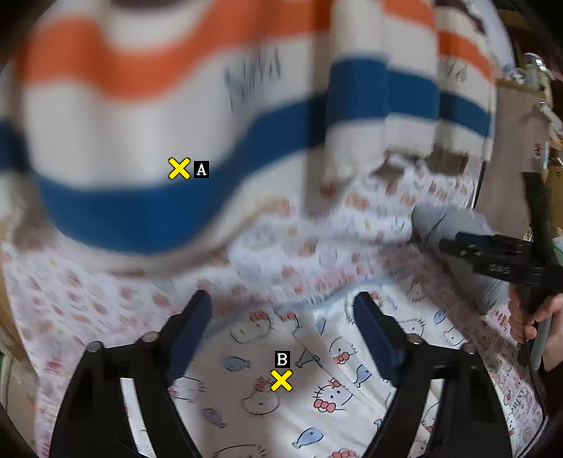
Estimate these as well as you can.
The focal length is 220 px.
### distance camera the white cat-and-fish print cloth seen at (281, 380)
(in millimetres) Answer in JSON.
{"answer_mm": 165}

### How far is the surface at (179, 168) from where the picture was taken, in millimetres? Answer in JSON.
{"answer_mm": 145}

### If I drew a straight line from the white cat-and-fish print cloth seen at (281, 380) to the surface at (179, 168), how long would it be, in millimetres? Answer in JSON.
{"answer_mm": 198}

